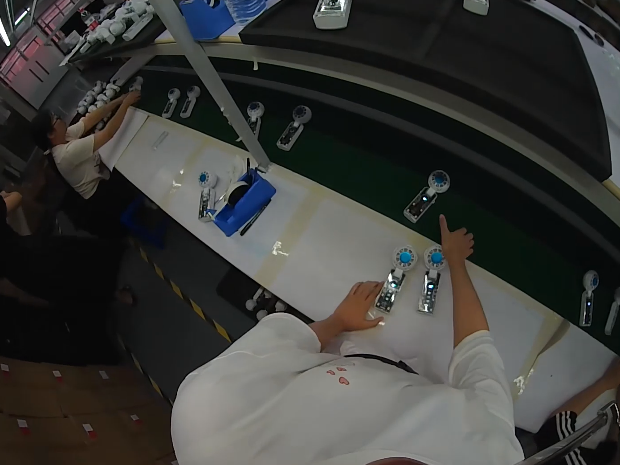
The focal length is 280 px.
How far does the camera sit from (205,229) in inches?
33.03

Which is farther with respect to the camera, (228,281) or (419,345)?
(228,281)

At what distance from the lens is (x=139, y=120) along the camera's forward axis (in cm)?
109.9

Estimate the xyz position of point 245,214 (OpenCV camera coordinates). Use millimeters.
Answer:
(-188, -51, 785)

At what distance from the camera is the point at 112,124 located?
41.70 inches

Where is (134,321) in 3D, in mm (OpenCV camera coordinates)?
(-1256, 650, 1604)

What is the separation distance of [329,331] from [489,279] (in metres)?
0.44

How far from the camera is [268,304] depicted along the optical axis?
4.559ft

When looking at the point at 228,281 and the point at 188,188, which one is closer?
the point at 188,188

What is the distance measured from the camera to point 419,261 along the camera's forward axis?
2.155 feet

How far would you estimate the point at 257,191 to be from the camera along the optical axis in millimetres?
758

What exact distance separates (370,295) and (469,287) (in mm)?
252

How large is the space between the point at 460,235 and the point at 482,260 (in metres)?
0.12

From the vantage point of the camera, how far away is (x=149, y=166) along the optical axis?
3.289 feet

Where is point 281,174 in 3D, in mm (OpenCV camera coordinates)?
(-90, -182, 846)

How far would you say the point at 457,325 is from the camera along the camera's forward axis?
42.7 cm

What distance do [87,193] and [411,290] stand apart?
1.55m

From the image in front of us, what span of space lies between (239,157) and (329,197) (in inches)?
13.63

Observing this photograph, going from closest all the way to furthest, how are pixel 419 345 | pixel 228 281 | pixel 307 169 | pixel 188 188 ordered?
1. pixel 419 345
2. pixel 307 169
3. pixel 188 188
4. pixel 228 281

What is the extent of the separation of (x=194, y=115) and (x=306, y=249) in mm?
786

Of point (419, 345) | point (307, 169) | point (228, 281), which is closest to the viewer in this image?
point (419, 345)

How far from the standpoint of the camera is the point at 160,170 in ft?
3.21
